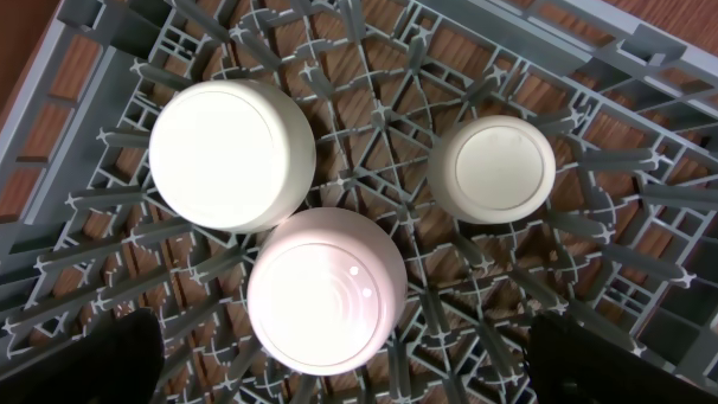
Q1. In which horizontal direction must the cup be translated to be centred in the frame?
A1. Right

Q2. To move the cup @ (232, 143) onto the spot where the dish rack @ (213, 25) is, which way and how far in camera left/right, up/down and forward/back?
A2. Left: 33 mm, then up: 103 mm, then forward: 59 mm

